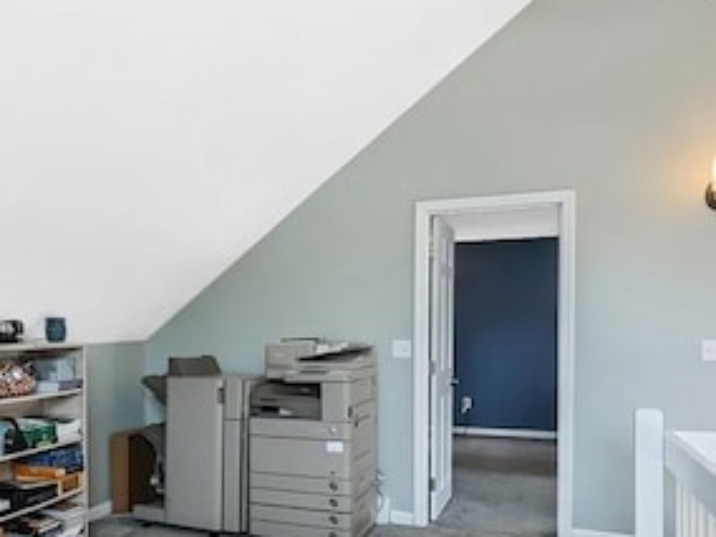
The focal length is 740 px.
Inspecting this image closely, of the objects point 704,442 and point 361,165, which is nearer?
point 704,442

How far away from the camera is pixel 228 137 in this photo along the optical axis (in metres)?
3.62

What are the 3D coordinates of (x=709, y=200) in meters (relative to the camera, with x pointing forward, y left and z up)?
(4.41, -1.76, 0.33)

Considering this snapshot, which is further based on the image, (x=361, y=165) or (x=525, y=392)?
(x=525, y=392)

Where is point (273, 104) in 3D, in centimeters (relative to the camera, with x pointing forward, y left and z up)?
(366, 44, 79)

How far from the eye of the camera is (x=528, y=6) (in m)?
4.75

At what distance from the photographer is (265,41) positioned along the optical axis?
3.13 m

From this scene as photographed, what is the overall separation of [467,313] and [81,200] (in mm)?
6050

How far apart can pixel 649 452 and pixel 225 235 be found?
256 centimetres

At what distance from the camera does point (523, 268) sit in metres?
8.59

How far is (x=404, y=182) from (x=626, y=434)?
193cm

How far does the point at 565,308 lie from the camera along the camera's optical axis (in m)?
4.53

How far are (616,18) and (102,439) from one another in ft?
12.8

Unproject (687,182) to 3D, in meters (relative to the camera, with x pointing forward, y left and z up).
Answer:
(4.49, -1.68, 0.43)

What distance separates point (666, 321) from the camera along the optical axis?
14.6ft

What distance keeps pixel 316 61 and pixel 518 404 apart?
5799mm

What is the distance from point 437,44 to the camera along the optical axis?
4.37m

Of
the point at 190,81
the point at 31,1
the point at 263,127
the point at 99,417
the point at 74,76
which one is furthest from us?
the point at 99,417

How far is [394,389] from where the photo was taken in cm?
476

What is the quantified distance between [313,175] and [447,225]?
1010 mm

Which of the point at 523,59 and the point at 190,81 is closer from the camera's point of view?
the point at 190,81

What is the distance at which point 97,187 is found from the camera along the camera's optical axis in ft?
10.5

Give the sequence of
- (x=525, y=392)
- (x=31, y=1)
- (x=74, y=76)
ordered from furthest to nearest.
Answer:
(x=525, y=392) > (x=74, y=76) > (x=31, y=1)
